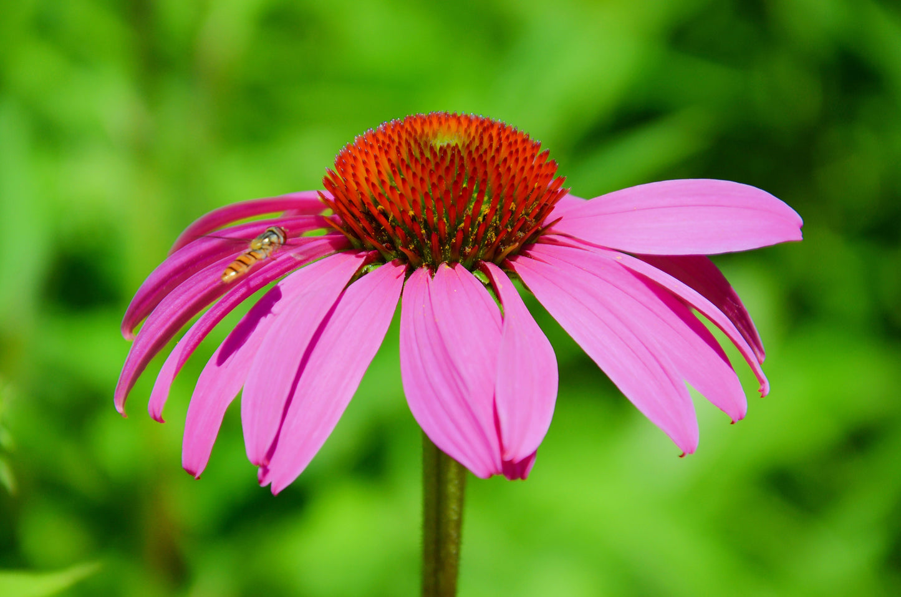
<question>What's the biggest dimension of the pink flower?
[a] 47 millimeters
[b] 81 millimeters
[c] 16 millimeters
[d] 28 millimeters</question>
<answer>[b]</answer>
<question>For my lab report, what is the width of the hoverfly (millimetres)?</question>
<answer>3 millimeters.</answer>
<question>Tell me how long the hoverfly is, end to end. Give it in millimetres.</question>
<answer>10 millimeters.</answer>
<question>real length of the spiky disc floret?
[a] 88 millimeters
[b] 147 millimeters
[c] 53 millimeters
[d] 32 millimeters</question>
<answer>[d]</answer>
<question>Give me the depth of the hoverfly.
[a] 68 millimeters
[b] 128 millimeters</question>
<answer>[b]</answer>
